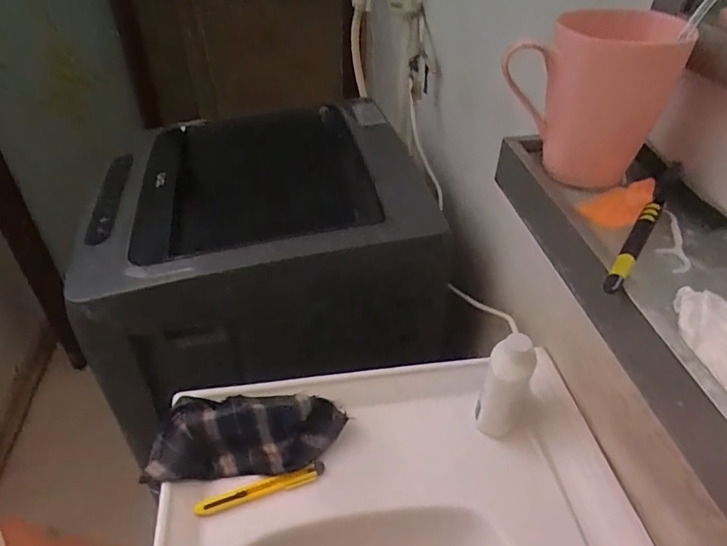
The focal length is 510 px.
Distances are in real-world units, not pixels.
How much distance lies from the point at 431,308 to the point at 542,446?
0.286 meters

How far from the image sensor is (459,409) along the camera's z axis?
637 mm

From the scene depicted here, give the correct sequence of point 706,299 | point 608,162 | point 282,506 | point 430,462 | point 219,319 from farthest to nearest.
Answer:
point 219,319
point 430,462
point 282,506
point 608,162
point 706,299

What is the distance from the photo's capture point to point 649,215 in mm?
352

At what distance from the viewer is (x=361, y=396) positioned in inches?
25.22

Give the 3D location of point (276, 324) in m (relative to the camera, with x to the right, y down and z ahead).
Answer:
(-0.135, 0.079, 0.789)

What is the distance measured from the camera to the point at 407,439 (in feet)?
2.036

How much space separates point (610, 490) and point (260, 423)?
423mm

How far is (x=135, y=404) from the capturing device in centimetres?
81.5

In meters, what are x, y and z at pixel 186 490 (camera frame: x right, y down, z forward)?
(-0.183, 0.225, 0.530)

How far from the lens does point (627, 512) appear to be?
60.2cm

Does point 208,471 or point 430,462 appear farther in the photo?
point 430,462

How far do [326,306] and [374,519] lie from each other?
341 mm

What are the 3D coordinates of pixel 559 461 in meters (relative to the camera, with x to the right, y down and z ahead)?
(0.238, 0.229, 0.621)

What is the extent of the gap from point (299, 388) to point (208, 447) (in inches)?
4.94

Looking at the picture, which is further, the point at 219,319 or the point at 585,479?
the point at 219,319

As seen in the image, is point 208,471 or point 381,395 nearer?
point 208,471

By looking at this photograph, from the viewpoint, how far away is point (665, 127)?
0.420 meters

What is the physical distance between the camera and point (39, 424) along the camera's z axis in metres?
0.719

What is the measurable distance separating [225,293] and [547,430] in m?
0.468

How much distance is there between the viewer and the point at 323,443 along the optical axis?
1.894ft

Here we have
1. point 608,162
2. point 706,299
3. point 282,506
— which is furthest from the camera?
point 282,506

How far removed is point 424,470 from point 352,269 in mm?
306
